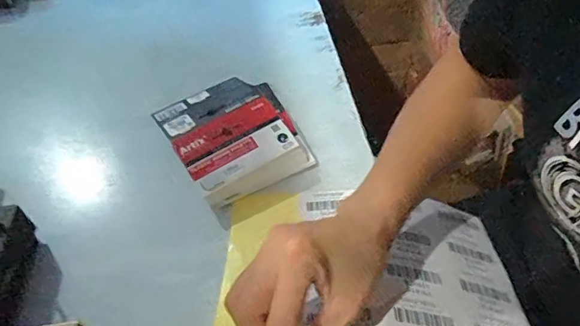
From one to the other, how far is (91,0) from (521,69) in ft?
1.993

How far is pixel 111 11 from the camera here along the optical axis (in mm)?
692

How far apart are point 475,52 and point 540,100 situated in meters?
0.063

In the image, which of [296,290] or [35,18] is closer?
[296,290]

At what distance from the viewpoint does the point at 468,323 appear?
326mm

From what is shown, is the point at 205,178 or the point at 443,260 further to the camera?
the point at 205,178

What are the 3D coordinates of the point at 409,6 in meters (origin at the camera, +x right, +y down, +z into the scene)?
(0.246, -0.321, 0.954)

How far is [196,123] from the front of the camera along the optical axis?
44.9 centimetres

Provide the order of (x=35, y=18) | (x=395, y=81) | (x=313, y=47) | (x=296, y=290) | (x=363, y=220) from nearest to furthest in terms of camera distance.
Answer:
(x=296, y=290)
(x=363, y=220)
(x=313, y=47)
(x=35, y=18)
(x=395, y=81)

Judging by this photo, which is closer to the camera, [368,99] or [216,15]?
[216,15]

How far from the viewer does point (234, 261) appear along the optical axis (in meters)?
0.389

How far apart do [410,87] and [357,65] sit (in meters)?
0.138

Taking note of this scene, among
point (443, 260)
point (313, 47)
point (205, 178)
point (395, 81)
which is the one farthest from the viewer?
point (395, 81)

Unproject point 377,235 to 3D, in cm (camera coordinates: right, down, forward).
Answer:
(5.6, 4.7, 29.7)

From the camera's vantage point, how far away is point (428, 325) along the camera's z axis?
31.4 centimetres

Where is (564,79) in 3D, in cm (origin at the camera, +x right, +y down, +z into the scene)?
(20.9, -6.4, 35.3)

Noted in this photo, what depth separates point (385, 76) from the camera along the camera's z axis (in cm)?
101.5

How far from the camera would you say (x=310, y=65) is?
57.1 centimetres

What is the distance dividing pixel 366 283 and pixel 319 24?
416mm

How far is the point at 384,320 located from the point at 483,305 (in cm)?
8.8

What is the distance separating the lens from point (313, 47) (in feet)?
1.930

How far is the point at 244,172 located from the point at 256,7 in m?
0.373

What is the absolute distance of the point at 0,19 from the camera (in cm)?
65.6
